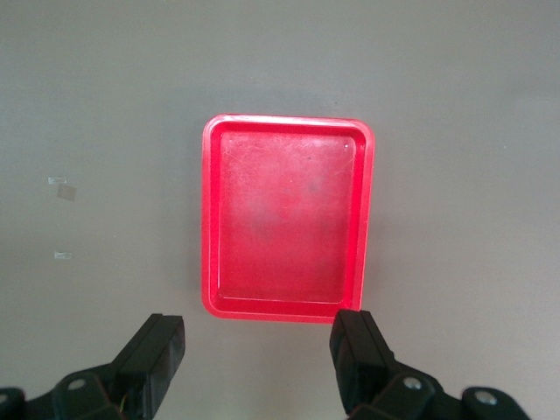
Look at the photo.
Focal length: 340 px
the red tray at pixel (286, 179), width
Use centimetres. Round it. 26
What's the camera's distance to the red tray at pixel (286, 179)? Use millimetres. 559
